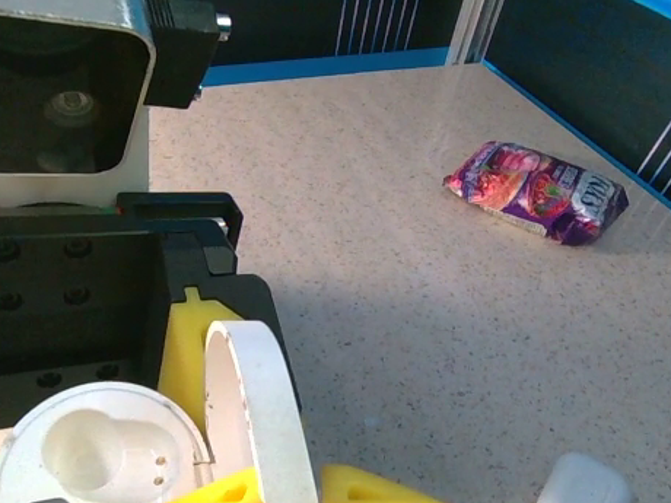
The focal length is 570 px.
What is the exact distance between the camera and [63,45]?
94 mm

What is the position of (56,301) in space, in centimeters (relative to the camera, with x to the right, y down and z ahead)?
(-6.9, 1.2, 13.5)

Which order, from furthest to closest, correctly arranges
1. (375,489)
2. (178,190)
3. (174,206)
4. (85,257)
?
1. (178,190)
2. (174,206)
3. (85,257)
4. (375,489)

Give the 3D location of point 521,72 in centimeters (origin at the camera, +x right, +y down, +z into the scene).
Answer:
(25.5, -24.6, 81.9)

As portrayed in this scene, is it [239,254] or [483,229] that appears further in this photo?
[483,229]

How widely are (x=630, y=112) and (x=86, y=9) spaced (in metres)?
0.710

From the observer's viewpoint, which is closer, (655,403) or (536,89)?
(655,403)

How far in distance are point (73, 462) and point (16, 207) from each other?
0.065 m

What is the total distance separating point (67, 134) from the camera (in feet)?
0.364

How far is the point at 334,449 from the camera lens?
0.347 metres

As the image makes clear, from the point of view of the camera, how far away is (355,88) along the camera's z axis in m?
0.716

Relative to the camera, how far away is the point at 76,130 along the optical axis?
0.111 metres

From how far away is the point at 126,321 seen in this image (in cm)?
14.8

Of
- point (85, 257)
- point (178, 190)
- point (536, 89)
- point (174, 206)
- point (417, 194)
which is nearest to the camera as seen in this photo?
point (85, 257)

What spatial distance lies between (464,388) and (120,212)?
0.308 metres

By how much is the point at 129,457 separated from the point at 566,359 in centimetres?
39.2

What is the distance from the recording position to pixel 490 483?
348 millimetres

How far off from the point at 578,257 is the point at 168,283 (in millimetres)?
475

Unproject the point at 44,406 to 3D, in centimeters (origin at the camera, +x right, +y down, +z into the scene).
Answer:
(-5.6, 3.0, 10.4)

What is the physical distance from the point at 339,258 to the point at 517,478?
214 millimetres

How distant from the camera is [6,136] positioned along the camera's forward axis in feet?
0.349

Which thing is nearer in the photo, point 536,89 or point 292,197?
point 292,197

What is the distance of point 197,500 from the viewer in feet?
0.245
